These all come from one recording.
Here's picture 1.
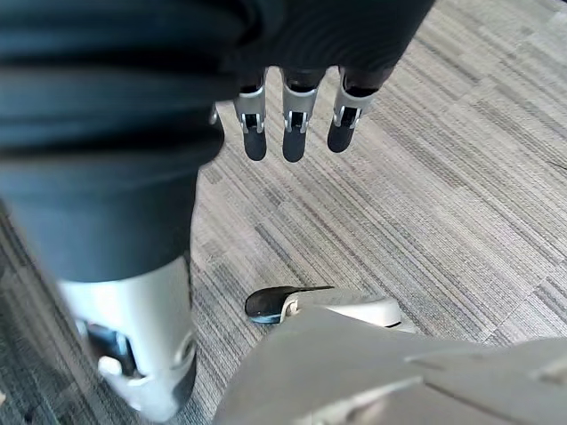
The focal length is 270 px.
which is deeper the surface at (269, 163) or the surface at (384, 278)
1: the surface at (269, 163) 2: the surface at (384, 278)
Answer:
1
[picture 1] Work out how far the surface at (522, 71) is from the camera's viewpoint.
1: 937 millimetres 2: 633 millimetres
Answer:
2
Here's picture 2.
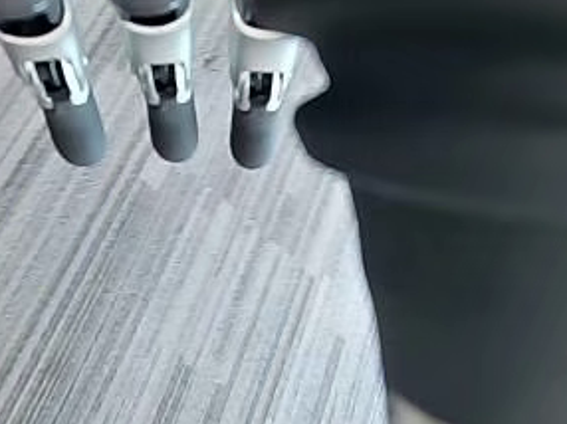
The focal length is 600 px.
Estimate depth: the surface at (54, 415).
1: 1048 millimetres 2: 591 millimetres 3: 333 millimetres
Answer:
2
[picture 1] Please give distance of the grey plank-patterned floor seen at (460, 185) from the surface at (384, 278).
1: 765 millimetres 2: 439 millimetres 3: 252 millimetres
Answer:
3
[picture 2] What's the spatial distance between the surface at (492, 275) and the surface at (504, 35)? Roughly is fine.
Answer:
26 millimetres
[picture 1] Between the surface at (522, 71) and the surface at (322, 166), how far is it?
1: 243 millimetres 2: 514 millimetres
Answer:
2
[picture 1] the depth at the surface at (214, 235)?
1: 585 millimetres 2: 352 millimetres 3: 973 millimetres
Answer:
1
